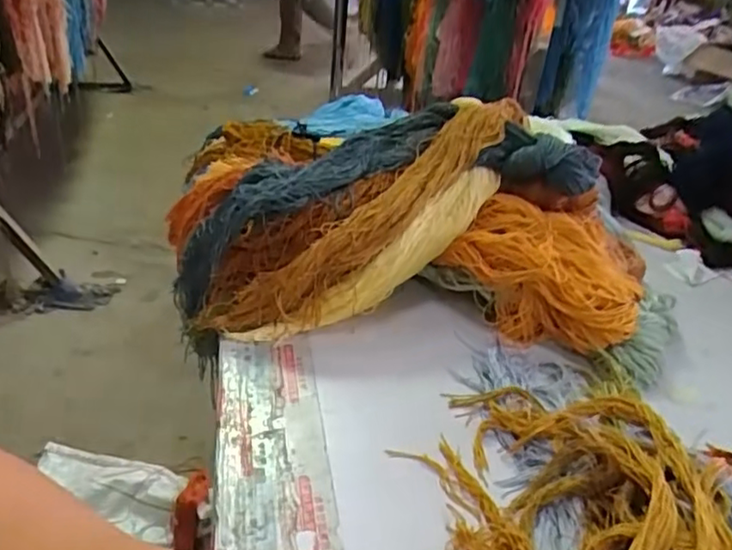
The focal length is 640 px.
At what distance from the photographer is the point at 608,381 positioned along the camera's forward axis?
0.567 metres

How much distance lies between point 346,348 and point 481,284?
15.0 centimetres

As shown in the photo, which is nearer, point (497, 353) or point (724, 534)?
point (724, 534)

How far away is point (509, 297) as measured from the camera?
627 millimetres

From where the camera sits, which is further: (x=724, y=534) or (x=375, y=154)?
(x=375, y=154)

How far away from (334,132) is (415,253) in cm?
37.6

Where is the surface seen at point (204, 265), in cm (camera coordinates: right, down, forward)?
(-15.6, -1.0, 61.6)

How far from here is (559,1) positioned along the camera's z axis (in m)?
1.553

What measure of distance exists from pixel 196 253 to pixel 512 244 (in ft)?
1.007

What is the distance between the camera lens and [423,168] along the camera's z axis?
647 millimetres

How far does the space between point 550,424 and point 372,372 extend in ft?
0.523

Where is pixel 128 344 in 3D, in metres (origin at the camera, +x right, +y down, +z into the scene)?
(-0.551, 0.160, 1.475)

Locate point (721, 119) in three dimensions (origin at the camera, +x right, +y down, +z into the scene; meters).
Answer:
(0.465, -0.203, 0.834)

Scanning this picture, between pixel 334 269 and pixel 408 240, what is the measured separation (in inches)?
3.07

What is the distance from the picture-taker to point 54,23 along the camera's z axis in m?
1.682

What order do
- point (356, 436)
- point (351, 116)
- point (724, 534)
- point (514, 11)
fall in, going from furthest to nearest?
1. point (514, 11)
2. point (351, 116)
3. point (356, 436)
4. point (724, 534)

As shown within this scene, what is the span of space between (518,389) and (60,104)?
176.9 cm

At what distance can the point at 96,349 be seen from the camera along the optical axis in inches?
57.51

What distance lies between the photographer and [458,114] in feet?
2.229

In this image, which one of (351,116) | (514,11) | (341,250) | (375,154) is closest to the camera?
(341,250)

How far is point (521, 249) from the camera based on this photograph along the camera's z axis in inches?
24.21

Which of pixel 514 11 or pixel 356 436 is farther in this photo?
pixel 514 11

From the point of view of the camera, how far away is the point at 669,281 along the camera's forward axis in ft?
2.492
